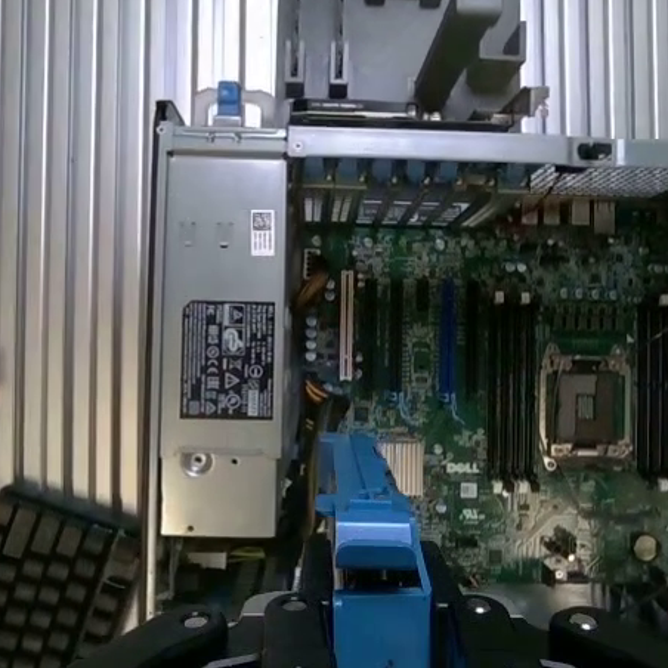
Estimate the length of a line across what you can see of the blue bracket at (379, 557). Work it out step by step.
Physical size ≈ 1.6 cm
Opposite edges: (335, 563), (420, 553)
Size in the image = √((420 − 335)² + (563 − 553)²) = 86 px
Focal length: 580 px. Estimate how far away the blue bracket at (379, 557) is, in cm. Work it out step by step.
Depth = focal length × physical size ÷ size in the image = 580 × 1.6 ÷ 86 = 10.8 cm
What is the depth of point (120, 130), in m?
0.484
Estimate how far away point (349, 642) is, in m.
0.102
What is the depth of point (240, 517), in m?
0.318
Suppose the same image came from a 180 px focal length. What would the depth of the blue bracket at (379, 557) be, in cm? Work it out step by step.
Depth = focal length × physical size ÷ size in the image = 180 × 1.6 ÷ 86 = 3.3 cm
